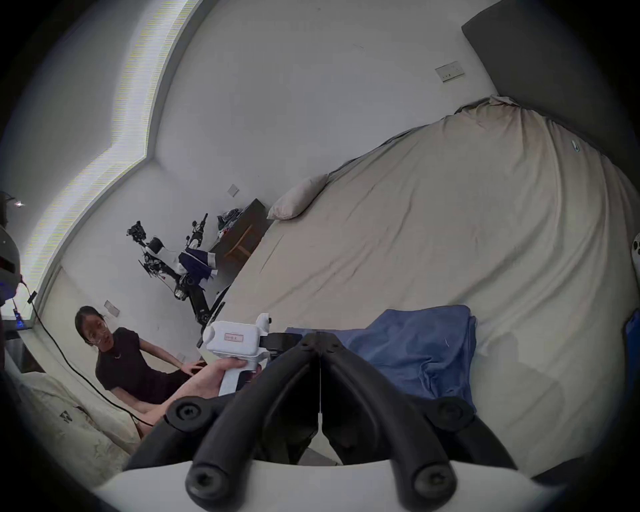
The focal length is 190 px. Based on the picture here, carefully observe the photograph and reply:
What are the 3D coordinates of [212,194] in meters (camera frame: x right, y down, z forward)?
(-1.344, -0.772, 2.048)

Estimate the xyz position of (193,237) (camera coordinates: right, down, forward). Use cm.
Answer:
(-115.8, -17.8, 148.4)

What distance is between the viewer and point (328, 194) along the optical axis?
42.94 inches

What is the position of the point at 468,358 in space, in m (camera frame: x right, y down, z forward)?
(0.203, 0.139, 0.182)

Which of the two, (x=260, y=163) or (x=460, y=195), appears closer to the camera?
(x=460, y=195)

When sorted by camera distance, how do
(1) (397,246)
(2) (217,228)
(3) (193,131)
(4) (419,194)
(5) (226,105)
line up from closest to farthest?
(1) (397,246) < (4) (419,194) < (5) (226,105) < (3) (193,131) < (2) (217,228)

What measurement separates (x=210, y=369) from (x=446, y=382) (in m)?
0.414

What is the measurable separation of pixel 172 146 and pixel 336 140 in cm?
198.2

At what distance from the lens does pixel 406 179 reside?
612mm

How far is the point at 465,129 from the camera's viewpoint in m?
0.547

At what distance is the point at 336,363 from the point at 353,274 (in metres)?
0.419

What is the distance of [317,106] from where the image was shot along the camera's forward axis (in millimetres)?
1021

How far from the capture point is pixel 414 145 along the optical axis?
768 mm

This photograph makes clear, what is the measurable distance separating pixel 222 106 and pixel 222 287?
1.878 m

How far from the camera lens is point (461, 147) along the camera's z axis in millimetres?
494

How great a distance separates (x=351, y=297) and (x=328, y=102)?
4.069 feet

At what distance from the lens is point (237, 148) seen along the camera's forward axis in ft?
4.774

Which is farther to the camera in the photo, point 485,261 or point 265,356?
point 265,356

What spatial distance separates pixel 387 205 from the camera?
0.589 metres

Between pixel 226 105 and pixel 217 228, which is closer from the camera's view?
pixel 226 105

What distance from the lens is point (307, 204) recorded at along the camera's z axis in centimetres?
117.4

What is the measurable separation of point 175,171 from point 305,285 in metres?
2.597

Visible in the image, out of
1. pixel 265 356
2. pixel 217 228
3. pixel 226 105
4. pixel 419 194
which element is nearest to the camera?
pixel 265 356
